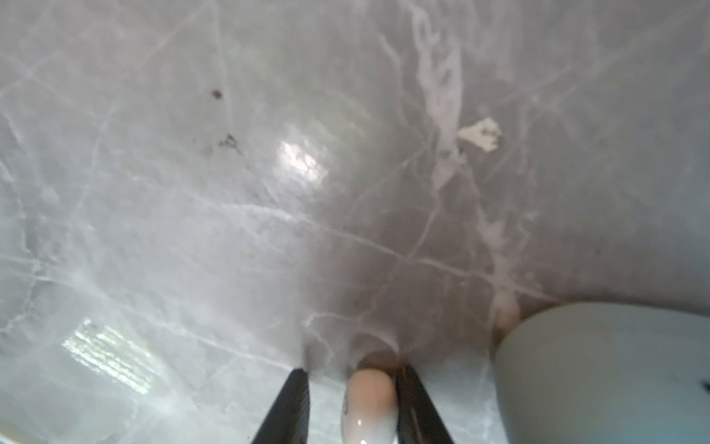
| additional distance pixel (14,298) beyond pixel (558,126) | 47 millimeters |
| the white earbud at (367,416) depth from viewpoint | 91 millimeters |
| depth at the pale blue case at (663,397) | 58 millimeters |
